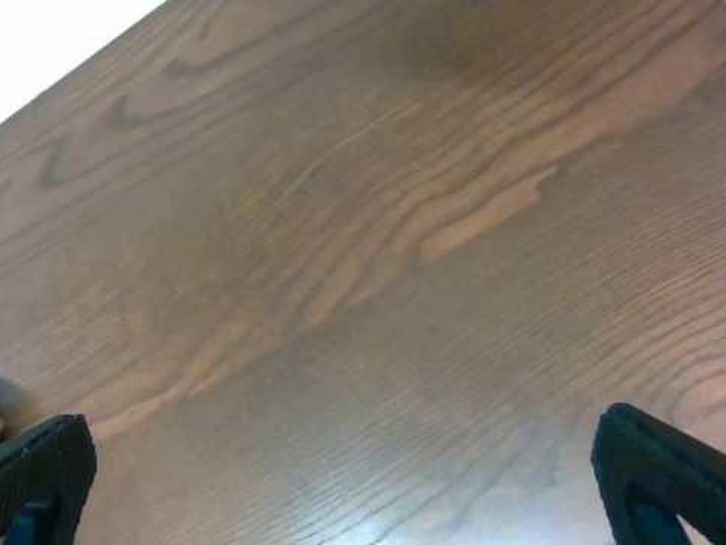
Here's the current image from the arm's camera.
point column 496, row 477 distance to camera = 36 cm.
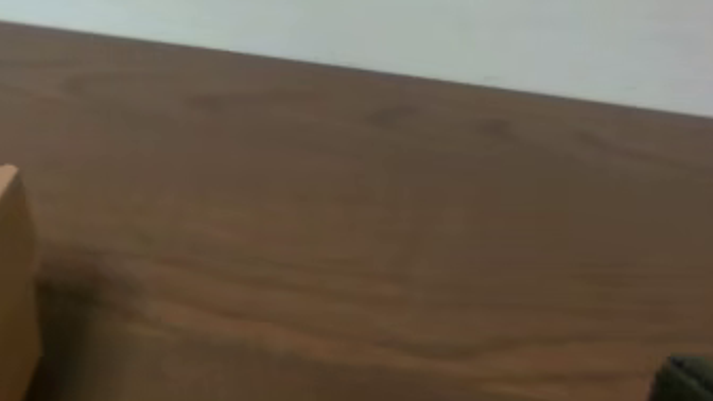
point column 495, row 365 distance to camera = 34 cm.
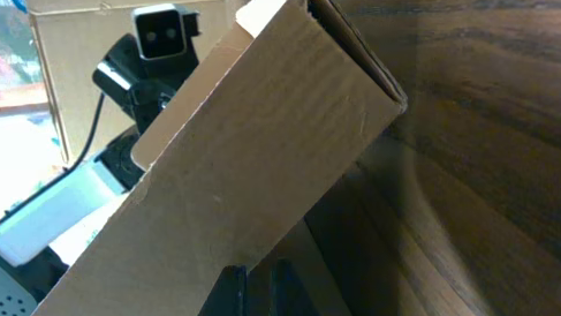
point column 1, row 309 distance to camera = 44 cm.
